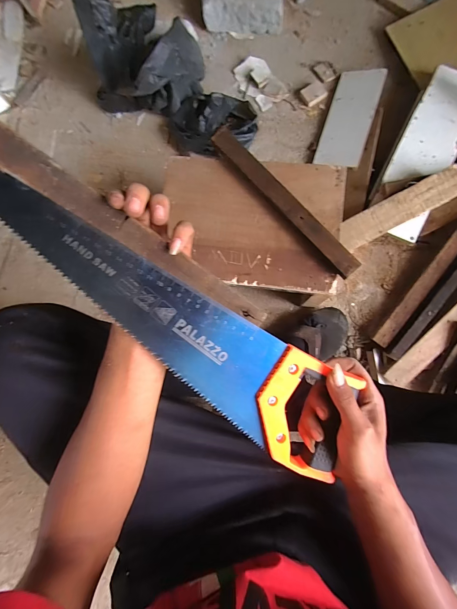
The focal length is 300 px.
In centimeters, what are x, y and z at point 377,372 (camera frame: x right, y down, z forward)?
(34.1, 15.5, 67.4)

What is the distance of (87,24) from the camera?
61.2cm

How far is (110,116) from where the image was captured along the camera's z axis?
81.1cm

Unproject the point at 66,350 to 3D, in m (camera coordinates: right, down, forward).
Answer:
(-0.183, 0.052, 0.332)

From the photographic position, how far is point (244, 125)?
74.8 cm

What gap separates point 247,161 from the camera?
1.644ft

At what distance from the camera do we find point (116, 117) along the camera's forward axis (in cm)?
80.8

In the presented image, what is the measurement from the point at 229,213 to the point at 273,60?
56.6cm

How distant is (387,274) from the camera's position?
68.5 centimetres

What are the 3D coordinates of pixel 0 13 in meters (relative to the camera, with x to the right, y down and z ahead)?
(-0.676, -0.865, 0.876)

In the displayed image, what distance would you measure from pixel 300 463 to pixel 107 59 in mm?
892

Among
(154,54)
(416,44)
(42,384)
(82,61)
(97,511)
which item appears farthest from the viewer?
(82,61)

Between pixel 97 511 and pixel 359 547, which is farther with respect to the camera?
pixel 359 547

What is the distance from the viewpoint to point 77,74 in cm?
82.4

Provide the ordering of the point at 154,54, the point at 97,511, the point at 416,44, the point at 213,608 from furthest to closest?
1. the point at 416,44
2. the point at 154,54
3. the point at 97,511
4. the point at 213,608

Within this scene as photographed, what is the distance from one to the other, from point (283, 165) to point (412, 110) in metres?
0.41

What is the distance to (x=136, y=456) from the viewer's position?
0.30m

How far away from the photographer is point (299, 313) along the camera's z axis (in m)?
0.67

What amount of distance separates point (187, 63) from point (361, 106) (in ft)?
1.38

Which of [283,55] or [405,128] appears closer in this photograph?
[405,128]

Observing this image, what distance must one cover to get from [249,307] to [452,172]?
59.9cm

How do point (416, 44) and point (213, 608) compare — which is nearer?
point (213, 608)

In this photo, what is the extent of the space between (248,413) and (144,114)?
0.83m
